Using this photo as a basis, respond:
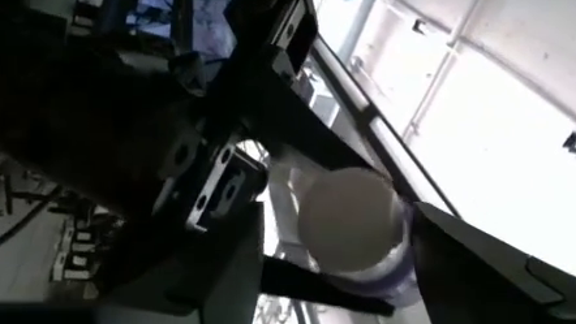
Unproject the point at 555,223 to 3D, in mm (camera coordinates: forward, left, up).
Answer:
(2451, -1574, -360)

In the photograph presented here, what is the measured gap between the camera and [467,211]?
310.6cm

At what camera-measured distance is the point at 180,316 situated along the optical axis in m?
0.056

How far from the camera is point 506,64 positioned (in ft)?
9.449

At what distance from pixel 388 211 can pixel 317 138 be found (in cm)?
5.5

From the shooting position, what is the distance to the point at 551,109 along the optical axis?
8.304 feet

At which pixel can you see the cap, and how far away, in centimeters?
[345, 216], 10.7 centimeters

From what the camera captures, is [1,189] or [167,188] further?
[1,189]

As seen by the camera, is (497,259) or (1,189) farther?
(1,189)

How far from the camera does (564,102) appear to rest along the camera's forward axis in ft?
8.103

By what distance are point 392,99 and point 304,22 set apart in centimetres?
401.9

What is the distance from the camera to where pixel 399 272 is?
4.73 inches

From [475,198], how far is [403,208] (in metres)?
3.238

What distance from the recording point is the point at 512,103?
2795 mm

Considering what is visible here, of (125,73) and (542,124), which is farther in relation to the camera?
(542,124)

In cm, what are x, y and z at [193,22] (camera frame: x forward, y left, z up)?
(113.2, 25.3, 37.5)

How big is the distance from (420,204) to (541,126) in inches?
115.87

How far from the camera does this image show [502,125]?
112.74 inches
